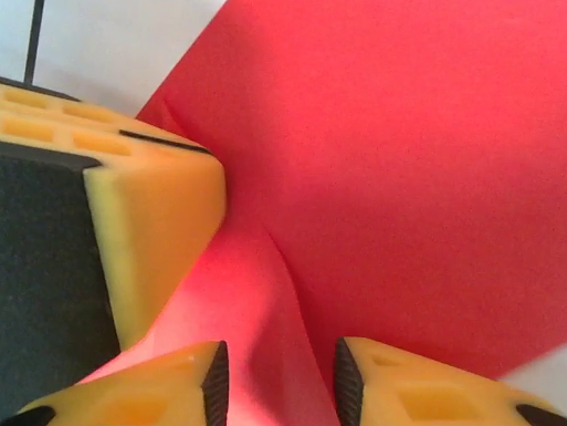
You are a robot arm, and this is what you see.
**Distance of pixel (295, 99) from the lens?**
approximately 0.093 m

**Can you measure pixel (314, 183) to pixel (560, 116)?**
approximately 0.046 m

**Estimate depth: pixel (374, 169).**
approximately 0.089 m

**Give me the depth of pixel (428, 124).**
approximately 0.083 m

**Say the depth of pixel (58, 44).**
approximately 0.119 m

